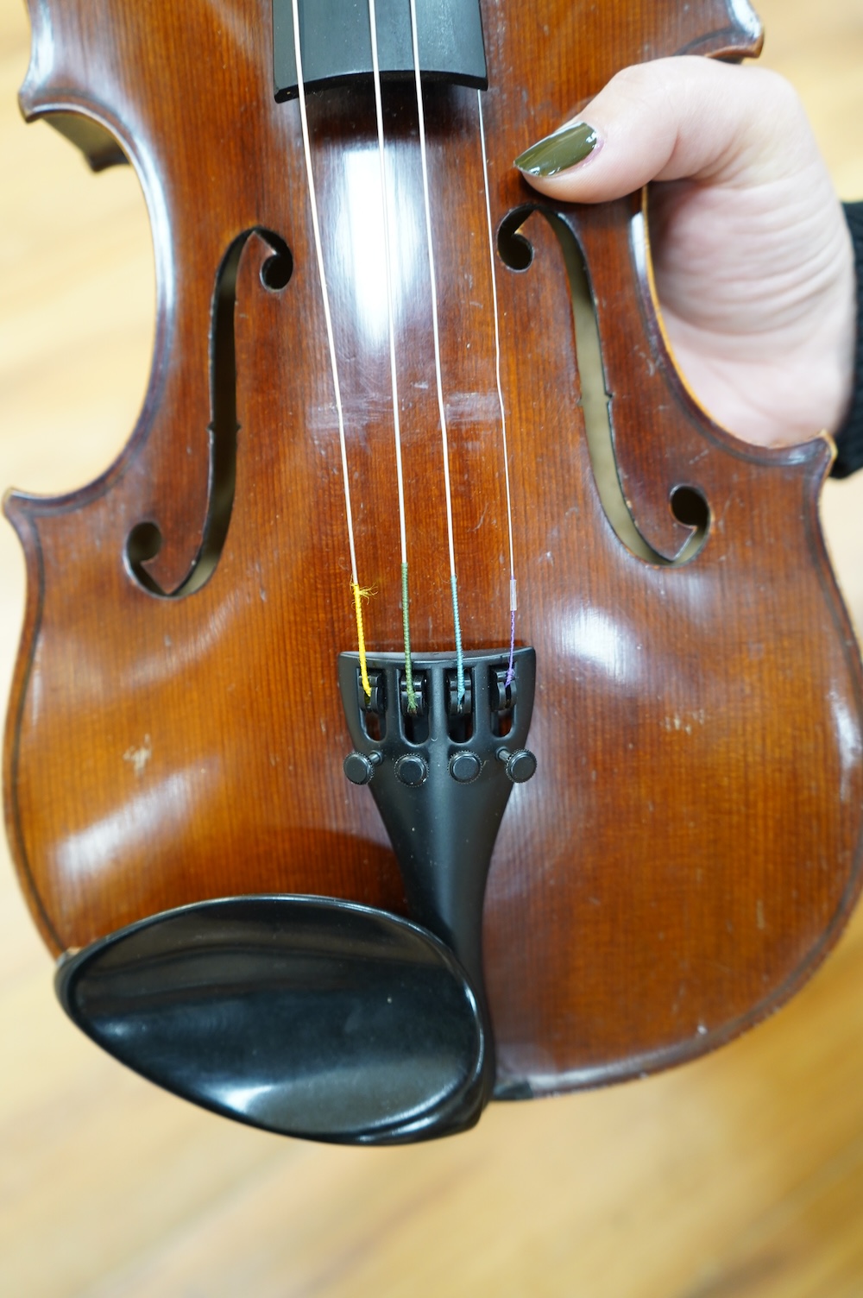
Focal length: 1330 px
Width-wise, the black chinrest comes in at 4.9 cm.
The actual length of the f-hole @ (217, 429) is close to 8.7 cm.
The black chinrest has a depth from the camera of 28.1 cm.
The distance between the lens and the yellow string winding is 27.7 cm.
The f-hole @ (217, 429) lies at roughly 30.7 cm from the camera.
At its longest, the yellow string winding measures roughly 2.5 cm.
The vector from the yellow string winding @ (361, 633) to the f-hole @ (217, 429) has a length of 6.6 cm.
